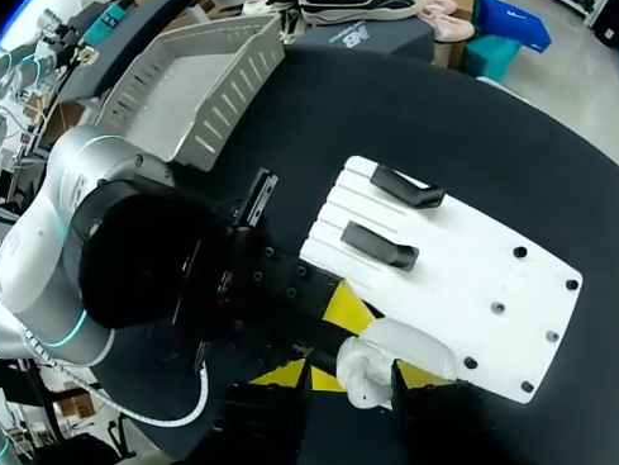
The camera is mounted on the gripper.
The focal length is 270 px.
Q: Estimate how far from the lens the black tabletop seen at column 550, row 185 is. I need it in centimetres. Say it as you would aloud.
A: Twenty-one centimetres
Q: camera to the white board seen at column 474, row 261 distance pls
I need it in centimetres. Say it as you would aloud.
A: Twenty-two centimetres
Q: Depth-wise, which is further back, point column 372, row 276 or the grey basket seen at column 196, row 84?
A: The grey basket seen at column 196, row 84
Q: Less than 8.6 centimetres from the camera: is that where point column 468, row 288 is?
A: No
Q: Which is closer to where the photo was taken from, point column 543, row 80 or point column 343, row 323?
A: Point column 343, row 323
